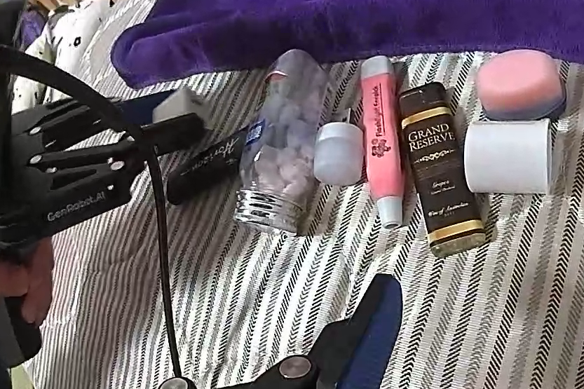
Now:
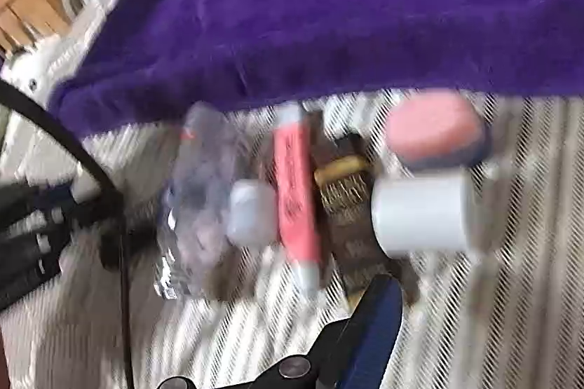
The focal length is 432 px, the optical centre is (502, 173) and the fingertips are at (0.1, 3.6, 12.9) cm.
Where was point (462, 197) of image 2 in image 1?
[546, 143]
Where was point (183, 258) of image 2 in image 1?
[265, 189]
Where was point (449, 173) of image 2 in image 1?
[532, 122]
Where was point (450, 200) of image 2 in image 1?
[536, 144]
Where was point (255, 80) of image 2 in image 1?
[343, 34]
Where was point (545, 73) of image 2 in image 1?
out of view
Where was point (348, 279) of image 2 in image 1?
[430, 214]
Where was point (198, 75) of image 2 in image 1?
[285, 26]
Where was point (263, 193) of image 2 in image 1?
[350, 133]
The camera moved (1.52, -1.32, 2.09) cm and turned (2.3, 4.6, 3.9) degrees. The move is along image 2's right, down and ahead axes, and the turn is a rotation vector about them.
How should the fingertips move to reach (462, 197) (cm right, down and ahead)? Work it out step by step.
In image 1: (546, 143)
Lens distortion: small
Without the rotation = (546, 143) rotated by (-2.3, -4.6, -3.9) degrees = (510, 159)
Disparity in x = 510 - 462 = 48 px
Pixels from centre = 510 - 502 = 8 px
Depth = (focal length * move right - pixels from centre * move ahead) / disparity = (432 * 1.52 - 8 * 2.09) / 48 = (656.64 - 16.72) / 48 = 639.92 / 48 = 13.3 cm
Right of the camera = (x - centre x) * depth / focal length = (462 - 502) * 13.3 / 432 = -1.2 cm
Down from the camera = (y - centre y) * depth / focal length = (197 - 173) * 13.3 / 432 = 0.7 cm
From the fingertips = (right, down, depth) - fingertips = (-1.2, 0.7, 13.3) - (0.1, 3.6, 12.9) = (-1.3, -2.9, 0.4) cm
Between the fingers? no
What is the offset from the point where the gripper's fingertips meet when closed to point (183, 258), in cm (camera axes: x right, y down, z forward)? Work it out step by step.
In image 1: (265, 189)
Lens distortion: too large to triangulate
Estimated depth ~ 13.5 cm
Right of the camera ~ -12.7 cm
Down from the camera ~ 3.4 cm
From the fingertips = (right, down, depth) - fingertips = (-12.7, 3.4, 13.5) - (0.1, 3.6, 12.9) = (-12.8, -0.2, 0.6) cm
Between the fingers? no
